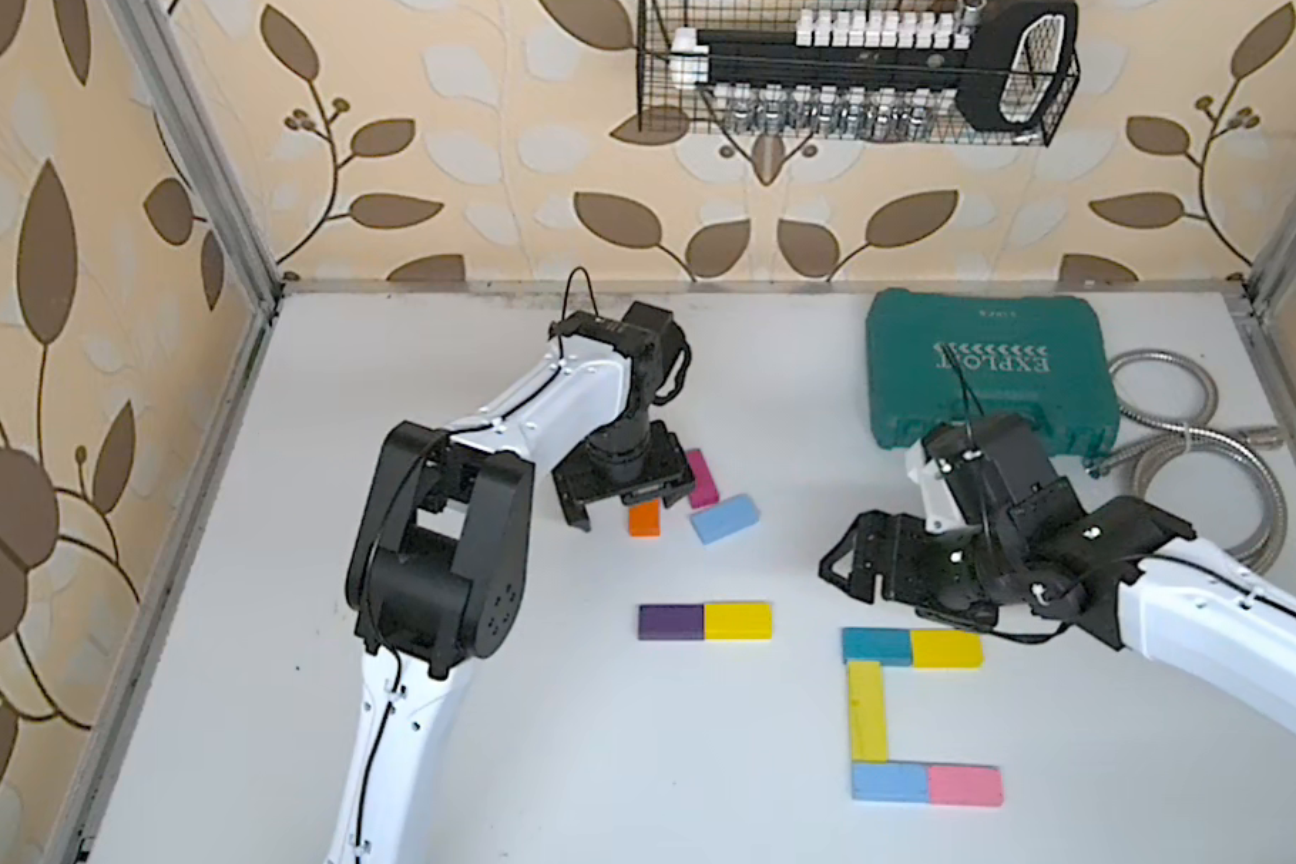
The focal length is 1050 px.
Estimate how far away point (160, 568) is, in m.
1.056
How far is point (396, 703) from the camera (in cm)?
62.9
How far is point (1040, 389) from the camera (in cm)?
107.8
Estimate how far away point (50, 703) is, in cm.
88.6
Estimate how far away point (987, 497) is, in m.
0.672
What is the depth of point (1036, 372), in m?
1.086
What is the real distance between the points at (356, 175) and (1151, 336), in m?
0.907
